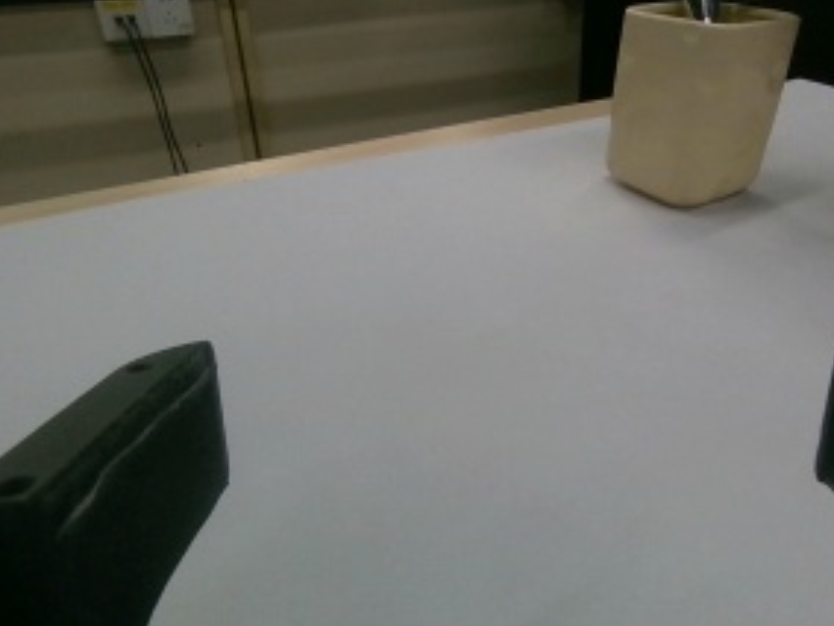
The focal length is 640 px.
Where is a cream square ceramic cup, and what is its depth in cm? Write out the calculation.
Pixel: (703, 72)
Edge pixels: (683, 203), (711, 23)
Apparent size = √((711 - 683)² + (203 - 23)²) = 182 px
Physical size ≈ 10.0 cm
Depth = focal length × physical size / apparent size = 640 × 10.0 / 182 = 35.2 cm
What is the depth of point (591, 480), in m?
0.215
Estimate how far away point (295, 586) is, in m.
0.181
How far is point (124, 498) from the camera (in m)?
0.068
